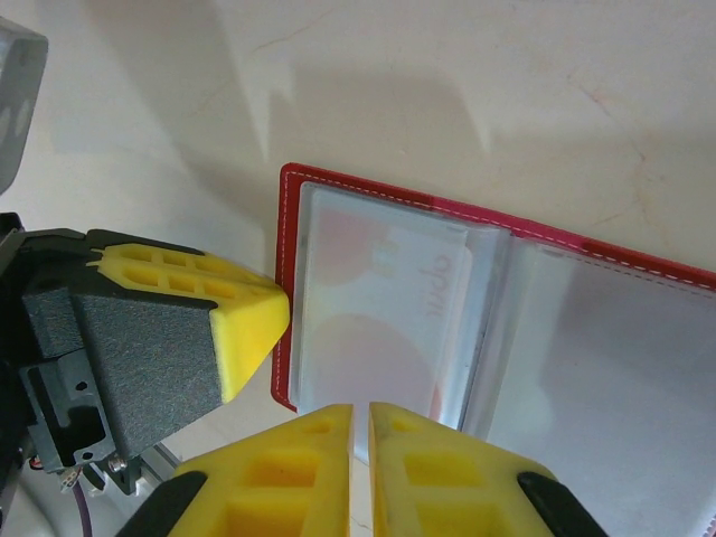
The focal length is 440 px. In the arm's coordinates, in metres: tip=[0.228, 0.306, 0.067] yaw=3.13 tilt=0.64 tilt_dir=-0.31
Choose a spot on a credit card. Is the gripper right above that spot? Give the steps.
Credit card: pixel (386, 308)
Going straight down, the gripper lands at: (447, 351)
Offset right in the picture ≈ -0.021 m
Offset up in the picture ≈ 0.009 m
Picture right, in the arm's axes = (cos(yaw), sin(yaw)) = (cos(3.13), sin(3.13)) = (-1.000, 0.012)
Picture up, in the arm's axes = (-sin(yaw), cos(yaw)) = (-0.012, -1.000)
Move = offset right × picture right + offset up × picture up = -0.021 × (-1.000, 0.012) + 0.009 × (-0.012, -1.000) = (0.021, -0.009) m
Target = tip + move = (0.228, 0.306) + (0.021, -0.009) = (0.249, 0.297) m
Distance to move = √(0.021² + (-0.009)²) = 0.023 m
Lined up (within 0.02 m)? 0.023 ≥ 0.02, so no
